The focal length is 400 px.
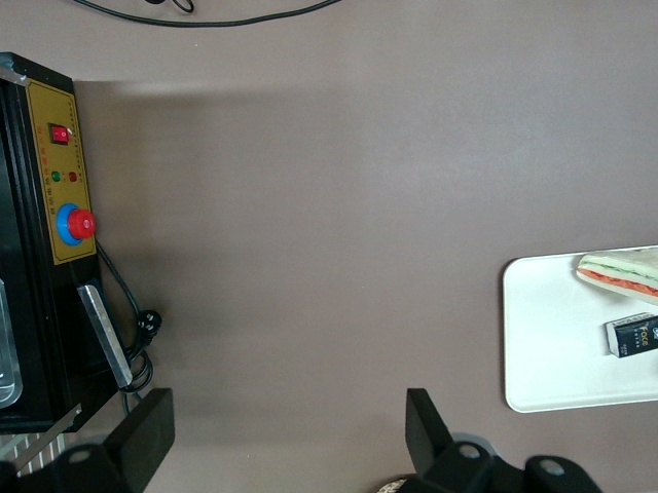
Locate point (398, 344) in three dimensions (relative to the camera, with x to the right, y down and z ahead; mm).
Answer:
(104, 145, 623)

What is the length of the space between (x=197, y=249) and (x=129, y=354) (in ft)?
0.61

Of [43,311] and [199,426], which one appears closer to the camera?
[43,311]

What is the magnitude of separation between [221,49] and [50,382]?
473mm

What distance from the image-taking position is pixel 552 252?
1.990 ft

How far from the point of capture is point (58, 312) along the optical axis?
47.0 centimetres

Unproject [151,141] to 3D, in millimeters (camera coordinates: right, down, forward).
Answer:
(-255, -157, 562)

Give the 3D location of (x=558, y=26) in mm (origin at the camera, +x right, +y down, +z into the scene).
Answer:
(321, -319, 560)

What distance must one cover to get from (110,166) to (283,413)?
45.1 centimetres

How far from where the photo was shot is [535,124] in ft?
1.90

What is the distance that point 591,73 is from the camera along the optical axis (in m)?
0.57

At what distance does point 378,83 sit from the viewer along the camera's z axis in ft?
1.85

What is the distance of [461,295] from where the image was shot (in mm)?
614

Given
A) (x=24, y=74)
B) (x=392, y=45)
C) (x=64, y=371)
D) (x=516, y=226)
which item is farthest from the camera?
(x=516, y=226)

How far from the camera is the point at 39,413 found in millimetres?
456

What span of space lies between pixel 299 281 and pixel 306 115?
0.795 ft

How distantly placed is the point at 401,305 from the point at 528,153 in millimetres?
294

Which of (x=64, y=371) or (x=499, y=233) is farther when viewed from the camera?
(x=499, y=233)

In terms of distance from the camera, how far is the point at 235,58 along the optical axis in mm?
552

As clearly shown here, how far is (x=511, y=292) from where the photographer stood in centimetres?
61.2

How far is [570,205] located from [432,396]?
36.5 centimetres

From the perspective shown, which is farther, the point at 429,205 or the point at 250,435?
the point at 250,435

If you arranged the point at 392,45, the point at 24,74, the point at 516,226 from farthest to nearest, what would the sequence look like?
the point at 516,226
the point at 392,45
the point at 24,74
